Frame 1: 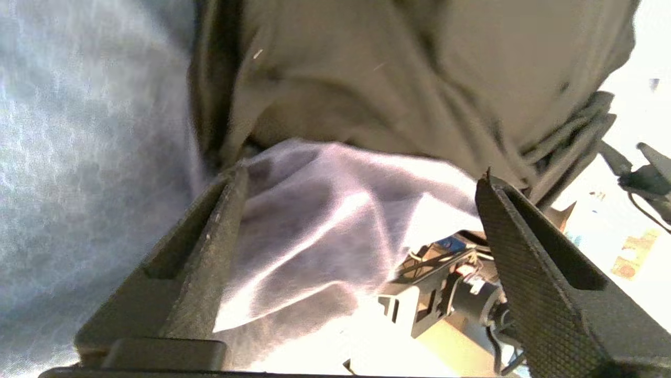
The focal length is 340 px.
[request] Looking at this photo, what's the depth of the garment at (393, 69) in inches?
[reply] ~7.2 inches
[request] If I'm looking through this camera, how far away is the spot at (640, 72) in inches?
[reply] ~27.0 inches
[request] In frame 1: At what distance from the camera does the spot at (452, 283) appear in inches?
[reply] ~24.4 inches
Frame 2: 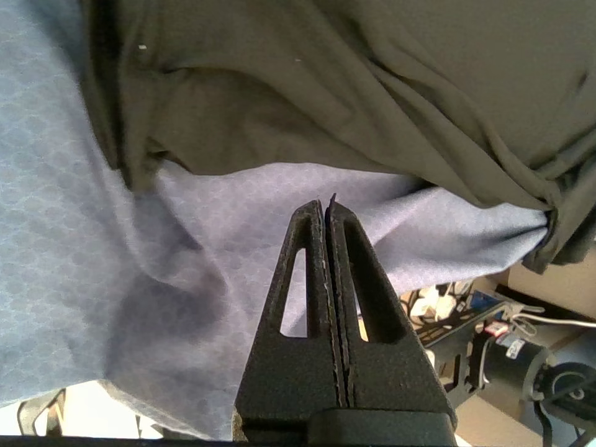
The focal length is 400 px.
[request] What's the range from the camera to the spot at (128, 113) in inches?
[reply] ~5.5 inches
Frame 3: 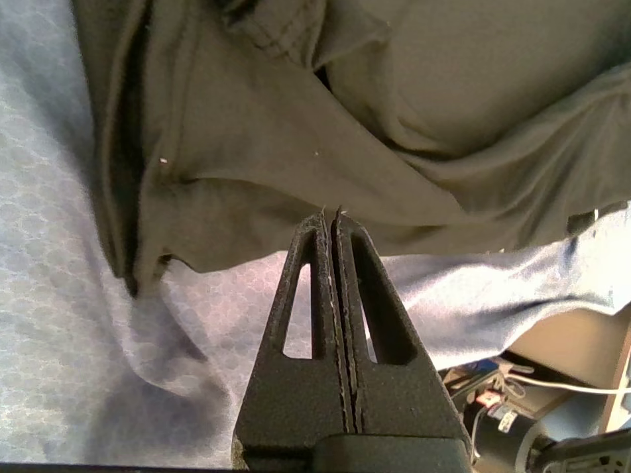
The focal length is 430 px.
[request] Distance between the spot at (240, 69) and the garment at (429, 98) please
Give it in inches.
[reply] ~5.3 inches
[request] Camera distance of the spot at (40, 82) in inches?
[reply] ~5.4 inches
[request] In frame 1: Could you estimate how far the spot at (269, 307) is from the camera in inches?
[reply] ~6.2 inches
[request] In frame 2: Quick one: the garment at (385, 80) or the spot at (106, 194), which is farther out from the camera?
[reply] the garment at (385, 80)
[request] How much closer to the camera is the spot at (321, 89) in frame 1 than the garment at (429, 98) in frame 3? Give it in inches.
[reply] 3.7 inches
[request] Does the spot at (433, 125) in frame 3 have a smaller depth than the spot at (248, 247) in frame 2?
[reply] no
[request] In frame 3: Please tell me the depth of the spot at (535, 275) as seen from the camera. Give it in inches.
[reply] ~17.3 inches
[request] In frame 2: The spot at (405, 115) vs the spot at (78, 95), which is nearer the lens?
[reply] the spot at (78, 95)
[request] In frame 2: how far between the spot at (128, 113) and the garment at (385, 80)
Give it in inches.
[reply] ~5.5 inches
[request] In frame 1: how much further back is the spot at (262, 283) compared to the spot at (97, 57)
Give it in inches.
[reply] ~1.7 inches
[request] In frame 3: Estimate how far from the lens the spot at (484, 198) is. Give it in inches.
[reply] ~12.2 inches
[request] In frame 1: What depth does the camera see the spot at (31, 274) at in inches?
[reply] ~5.4 inches
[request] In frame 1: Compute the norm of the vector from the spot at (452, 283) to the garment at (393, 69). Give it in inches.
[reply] ~20.7 inches
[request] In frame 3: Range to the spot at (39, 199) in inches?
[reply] ~5.5 inches
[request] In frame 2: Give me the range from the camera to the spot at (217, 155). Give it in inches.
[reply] ~7.2 inches
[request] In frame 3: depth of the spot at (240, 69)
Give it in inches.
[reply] ~6.3 inches
